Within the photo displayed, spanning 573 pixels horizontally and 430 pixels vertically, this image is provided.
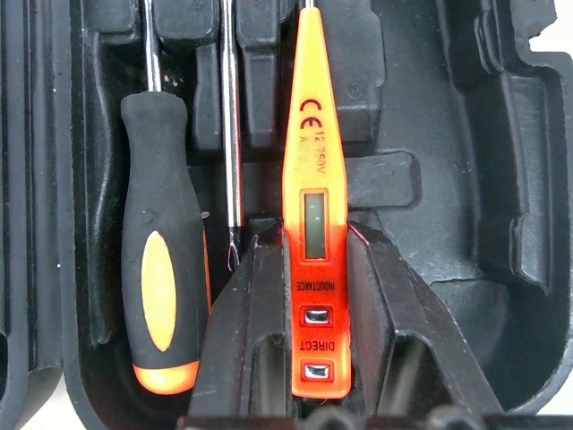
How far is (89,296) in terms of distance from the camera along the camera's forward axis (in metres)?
0.093

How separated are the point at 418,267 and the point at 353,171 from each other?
1.50 inches

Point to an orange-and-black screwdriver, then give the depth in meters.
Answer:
[161,296], 0.091 meters

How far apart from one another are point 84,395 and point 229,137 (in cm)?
7.6

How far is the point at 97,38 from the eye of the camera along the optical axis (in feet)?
0.325

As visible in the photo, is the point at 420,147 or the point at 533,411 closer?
the point at 533,411

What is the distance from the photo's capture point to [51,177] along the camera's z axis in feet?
0.295

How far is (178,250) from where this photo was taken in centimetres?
9.3

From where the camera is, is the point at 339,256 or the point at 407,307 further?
the point at 339,256

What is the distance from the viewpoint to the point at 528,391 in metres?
0.095

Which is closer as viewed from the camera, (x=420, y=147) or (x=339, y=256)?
(x=339, y=256)

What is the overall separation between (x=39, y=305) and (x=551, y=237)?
0.140 meters

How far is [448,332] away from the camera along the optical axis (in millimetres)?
60

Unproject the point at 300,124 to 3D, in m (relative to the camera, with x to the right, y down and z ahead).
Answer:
(0.004, -0.024, 0.095)

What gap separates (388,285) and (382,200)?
54 millimetres

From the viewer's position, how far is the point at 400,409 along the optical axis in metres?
0.062

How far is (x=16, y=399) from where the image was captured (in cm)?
8.8

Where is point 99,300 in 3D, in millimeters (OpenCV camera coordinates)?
(-51, 23, 95)
